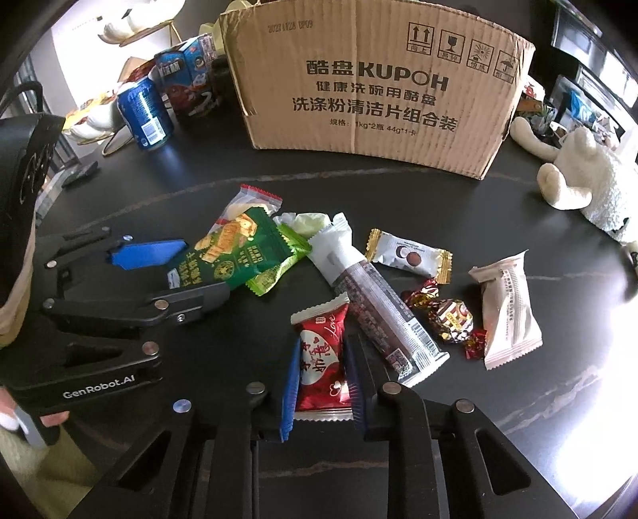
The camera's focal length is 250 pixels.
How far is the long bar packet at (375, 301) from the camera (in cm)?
13.6
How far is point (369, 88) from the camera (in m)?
0.141
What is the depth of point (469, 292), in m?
0.142
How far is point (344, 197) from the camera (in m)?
0.185
